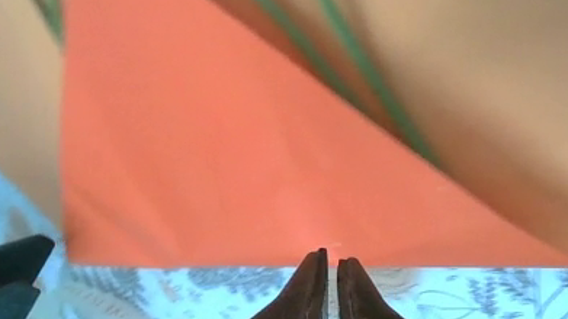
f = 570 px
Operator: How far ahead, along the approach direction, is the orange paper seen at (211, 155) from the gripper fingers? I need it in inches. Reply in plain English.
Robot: Only counting the approach direction, the orange paper is forward of the fingertip plane by 4.1 inches.
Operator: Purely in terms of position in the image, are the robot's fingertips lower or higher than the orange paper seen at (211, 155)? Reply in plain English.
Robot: The robot's fingertips are lower in the image.
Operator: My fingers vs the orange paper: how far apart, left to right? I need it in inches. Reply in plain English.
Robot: The off-center distance of the orange paper from the gripper centerline is 2.3 inches left.
